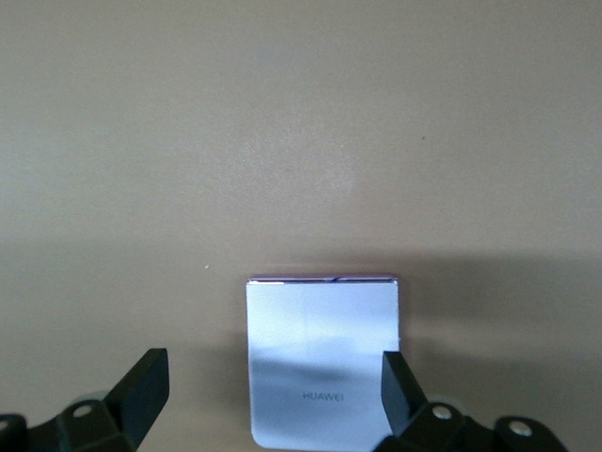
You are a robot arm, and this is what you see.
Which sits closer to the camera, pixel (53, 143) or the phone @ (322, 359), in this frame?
phone @ (322, 359)
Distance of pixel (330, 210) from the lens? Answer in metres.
0.189
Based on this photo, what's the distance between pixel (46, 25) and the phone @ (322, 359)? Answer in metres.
0.249
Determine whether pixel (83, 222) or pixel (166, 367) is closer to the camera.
pixel (166, 367)
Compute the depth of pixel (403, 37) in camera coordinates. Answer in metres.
0.182
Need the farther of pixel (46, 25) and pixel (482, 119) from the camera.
pixel (46, 25)
